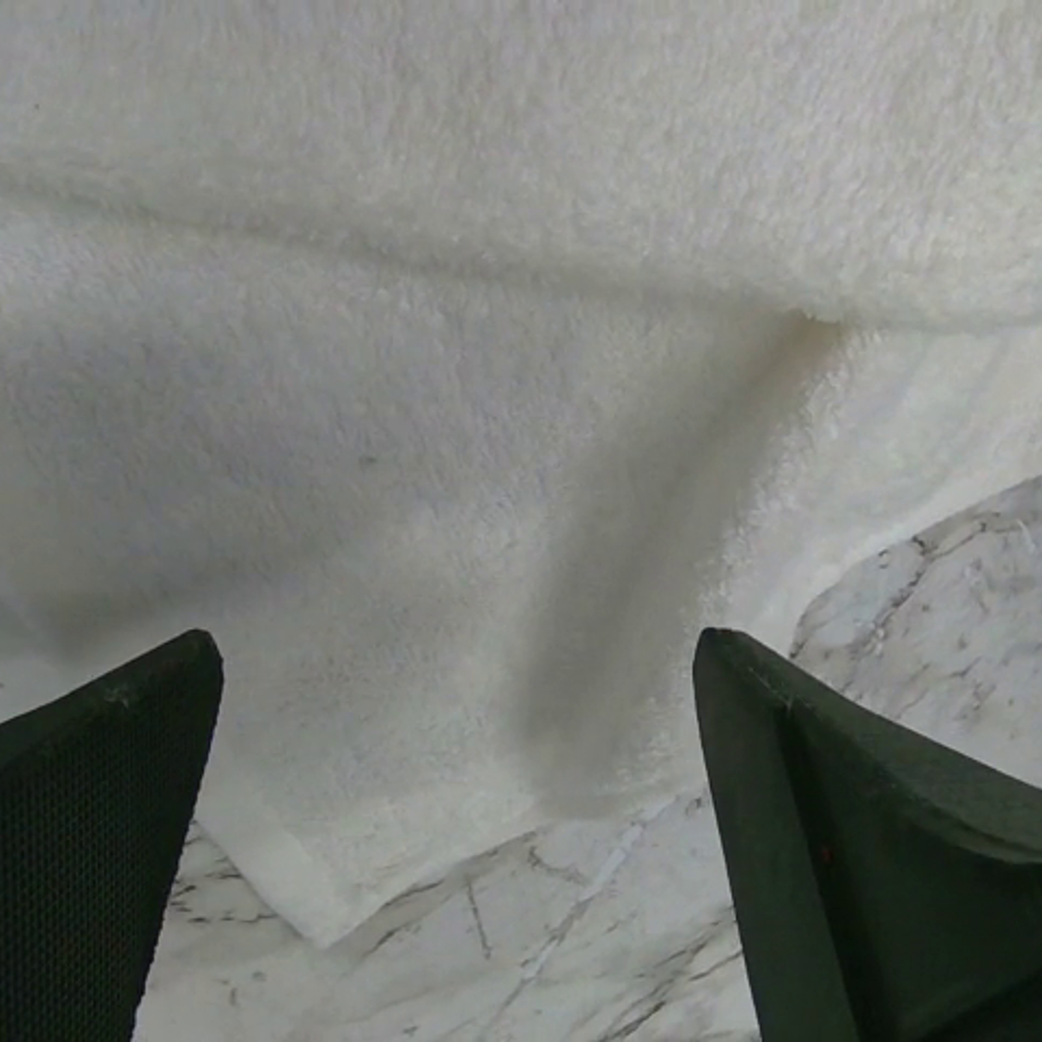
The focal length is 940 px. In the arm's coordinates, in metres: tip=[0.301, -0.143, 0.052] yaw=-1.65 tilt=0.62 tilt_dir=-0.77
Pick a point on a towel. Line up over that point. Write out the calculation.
Towel: at (439, 324)
Where the gripper would land: (373, 552)
Gap right in the image: about 0.014 m
Gap up in the image: about 0.043 m
Image right, in the arm's axes = (cos(yaw), sin(yaw)) = (cos(-1.65), sin(-1.65)) = (-0.079, -0.997)
Image up, in the arm's axes = (-sin(yaw), cos(yaw)) = (0.997, -0.079)
Move = gap right * image right + gap up * image up = 0.014 * (-0.079, -0.997) + 0.043 * (0.997, -0.079) = (0.042, -0.017) m
New position = tip + move = (0.301, -0.143) + (0.042, -0.017) = (0.343, -0.160) m
Distance to move = sqrt(0.042^2 + (-0.017)^2) = 0.045 m
Lined up before moving (within 0.02 m)? 0.045 >= 0.02, so no
